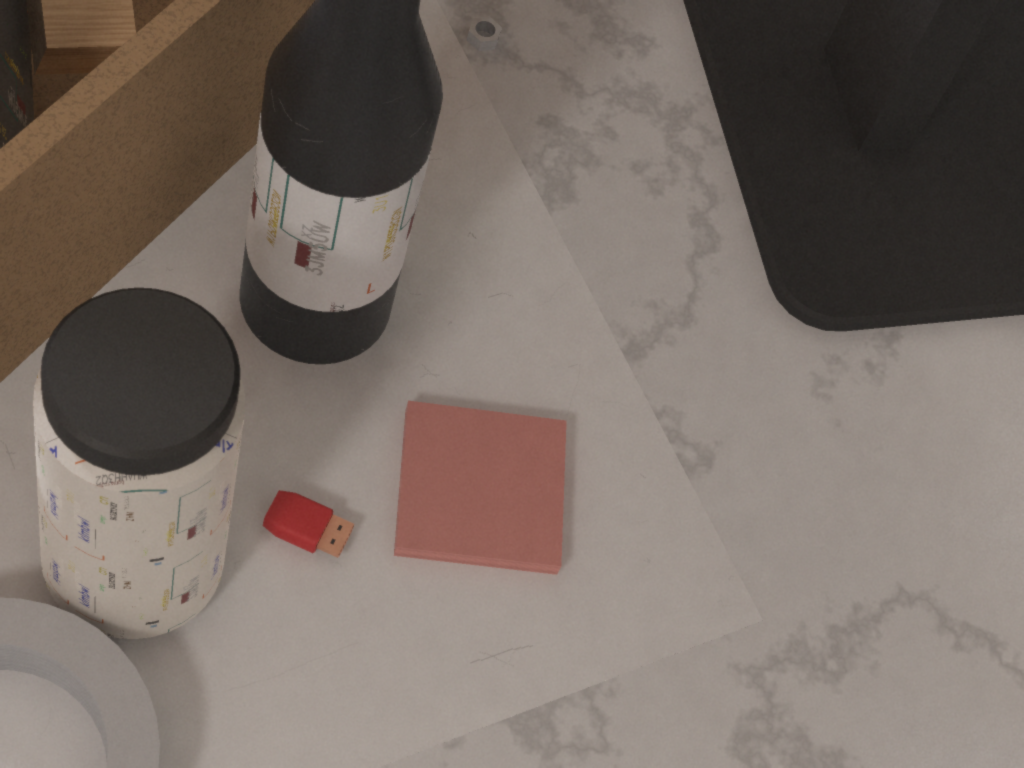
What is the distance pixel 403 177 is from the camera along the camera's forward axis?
695 millimetres

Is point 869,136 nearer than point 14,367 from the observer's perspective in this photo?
No

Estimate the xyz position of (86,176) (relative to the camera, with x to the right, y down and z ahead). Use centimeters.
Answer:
(-14.9, -7.2, 71.4)

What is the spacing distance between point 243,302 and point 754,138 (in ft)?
0.770

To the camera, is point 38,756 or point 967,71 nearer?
point 38,756

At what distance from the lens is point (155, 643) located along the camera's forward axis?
0.725 metres

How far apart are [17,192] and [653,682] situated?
287 millimetres

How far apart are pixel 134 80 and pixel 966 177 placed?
37.4 centimetres

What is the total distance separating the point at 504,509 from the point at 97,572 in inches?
6.47

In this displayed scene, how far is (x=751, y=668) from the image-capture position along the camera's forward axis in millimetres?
762

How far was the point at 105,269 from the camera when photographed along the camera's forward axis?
782 mm

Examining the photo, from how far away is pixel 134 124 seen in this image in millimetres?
721

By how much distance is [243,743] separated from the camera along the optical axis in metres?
0.713

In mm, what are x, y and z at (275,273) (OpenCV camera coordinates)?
(-86, -40, 747)

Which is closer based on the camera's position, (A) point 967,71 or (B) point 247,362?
(B) point 247,362

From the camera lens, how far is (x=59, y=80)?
0.831 meters

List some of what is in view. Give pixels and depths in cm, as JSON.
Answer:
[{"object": "jar", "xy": [136, 459], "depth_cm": 60.4}, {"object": "tile", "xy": [481, 488], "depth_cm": 76.9}]

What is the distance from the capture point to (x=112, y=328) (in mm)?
621
